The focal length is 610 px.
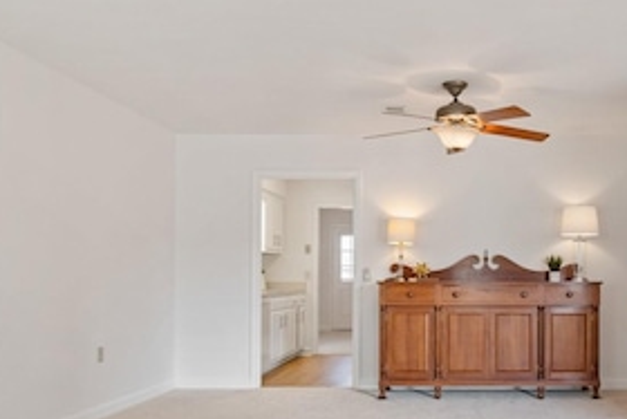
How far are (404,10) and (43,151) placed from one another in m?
2.56

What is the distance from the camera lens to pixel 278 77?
14.2 feet

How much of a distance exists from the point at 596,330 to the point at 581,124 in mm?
1811

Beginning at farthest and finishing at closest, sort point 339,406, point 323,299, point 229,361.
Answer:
point 323,299
point 229,361
point 339,406

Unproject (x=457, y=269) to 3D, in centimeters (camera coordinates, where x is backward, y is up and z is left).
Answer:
(-540, -56, -135)

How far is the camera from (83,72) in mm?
4536

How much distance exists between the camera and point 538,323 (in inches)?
191

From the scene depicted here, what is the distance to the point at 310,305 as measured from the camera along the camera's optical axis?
8612 millimetres

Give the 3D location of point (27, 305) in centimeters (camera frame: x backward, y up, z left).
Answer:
(-416, -62, 167)

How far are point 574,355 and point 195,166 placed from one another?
12.8 feet

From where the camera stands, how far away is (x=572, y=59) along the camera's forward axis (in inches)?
140

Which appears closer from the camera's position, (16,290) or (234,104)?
(16,290)

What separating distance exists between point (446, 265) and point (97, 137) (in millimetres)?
2999

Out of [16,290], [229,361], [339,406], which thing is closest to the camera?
[16,290]

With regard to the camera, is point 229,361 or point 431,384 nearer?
point 431,384

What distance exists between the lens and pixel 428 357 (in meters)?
5.01

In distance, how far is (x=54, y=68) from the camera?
450 cm

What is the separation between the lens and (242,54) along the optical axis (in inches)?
156

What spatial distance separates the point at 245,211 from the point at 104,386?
1.95 metres

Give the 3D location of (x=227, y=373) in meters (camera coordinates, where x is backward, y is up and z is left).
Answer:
(-5.87, -1.55, 0.75)

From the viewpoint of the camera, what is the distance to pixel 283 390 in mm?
5594

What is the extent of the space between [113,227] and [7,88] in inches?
52.2

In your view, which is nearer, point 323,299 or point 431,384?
point 431,384
